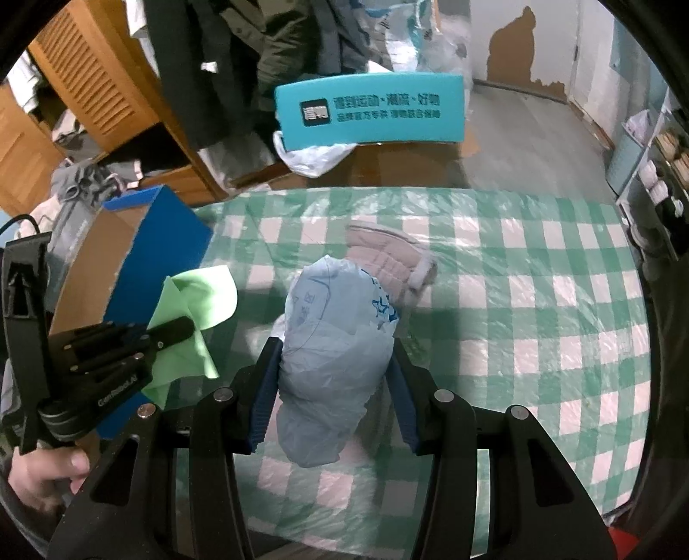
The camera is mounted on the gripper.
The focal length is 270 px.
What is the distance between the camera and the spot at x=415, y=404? About 7.1 centimeters.
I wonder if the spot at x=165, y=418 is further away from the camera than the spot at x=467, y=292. Nope.
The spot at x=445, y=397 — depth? About 7.2 centimeters.
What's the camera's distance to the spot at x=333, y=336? About 9.8 centimeters.
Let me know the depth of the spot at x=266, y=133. About 77.9 centimeters.
